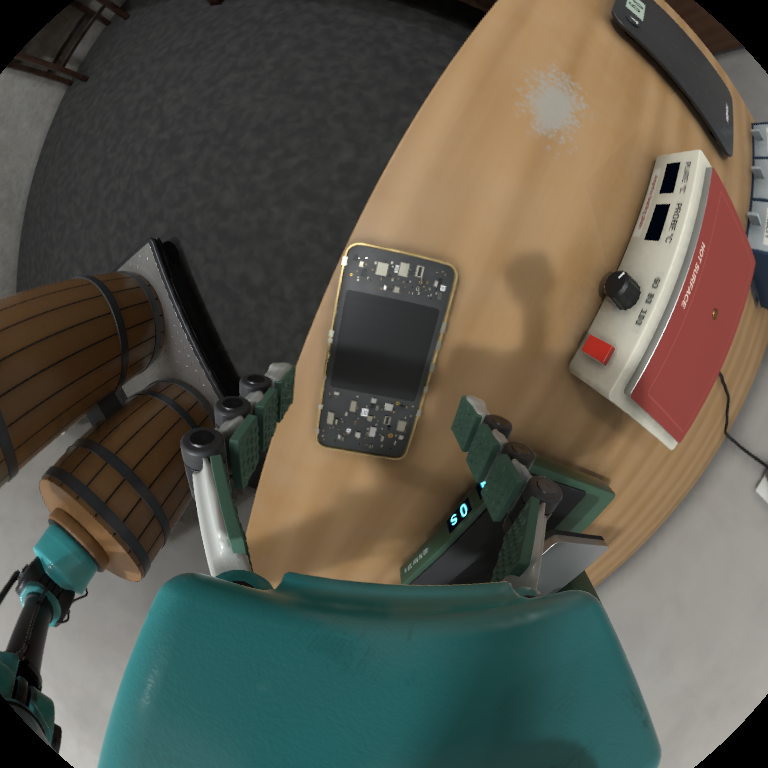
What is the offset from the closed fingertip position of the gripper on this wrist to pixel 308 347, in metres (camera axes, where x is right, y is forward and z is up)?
(-0.048, 0.047, 0.037)

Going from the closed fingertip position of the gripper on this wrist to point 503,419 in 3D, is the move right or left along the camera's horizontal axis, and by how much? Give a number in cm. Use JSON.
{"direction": "right", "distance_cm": 6.2}

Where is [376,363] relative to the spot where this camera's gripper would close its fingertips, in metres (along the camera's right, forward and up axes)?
(-0.002, 0.049, 0.026)

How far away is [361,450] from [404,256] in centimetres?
14.4

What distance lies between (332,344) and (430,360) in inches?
2.61

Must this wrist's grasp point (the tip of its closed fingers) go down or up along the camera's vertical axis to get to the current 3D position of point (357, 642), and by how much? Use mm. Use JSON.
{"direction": "down", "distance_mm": 22}

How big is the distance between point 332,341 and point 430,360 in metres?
0.066

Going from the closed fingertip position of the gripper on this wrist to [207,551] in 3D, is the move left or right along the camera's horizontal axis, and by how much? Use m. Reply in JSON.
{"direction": "left", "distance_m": 0.038}

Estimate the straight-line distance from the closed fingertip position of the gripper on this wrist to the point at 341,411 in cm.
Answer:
6.9

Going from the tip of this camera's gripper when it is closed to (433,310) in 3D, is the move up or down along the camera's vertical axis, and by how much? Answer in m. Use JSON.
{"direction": "up", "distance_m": 0.059}

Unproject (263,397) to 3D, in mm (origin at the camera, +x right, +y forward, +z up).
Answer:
(-49, 113, -5)

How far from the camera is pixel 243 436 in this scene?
0.290 ft

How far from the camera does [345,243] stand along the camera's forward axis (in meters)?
0.862

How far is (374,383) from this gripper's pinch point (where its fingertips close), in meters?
0.056

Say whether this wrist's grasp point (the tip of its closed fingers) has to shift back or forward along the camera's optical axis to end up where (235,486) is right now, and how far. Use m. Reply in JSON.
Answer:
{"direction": "back", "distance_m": 0.057}

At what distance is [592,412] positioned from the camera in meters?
0.227

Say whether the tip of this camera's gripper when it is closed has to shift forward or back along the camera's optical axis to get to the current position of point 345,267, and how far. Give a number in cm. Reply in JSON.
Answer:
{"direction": "forward", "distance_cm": 2.3}

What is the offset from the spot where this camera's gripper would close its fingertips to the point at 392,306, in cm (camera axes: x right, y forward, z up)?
(0.9, 3.4, 6.1)

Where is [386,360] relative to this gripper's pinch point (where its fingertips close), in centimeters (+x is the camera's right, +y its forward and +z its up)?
(0.5, 4.8, 2.8)

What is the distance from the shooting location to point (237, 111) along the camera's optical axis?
0.629 meters
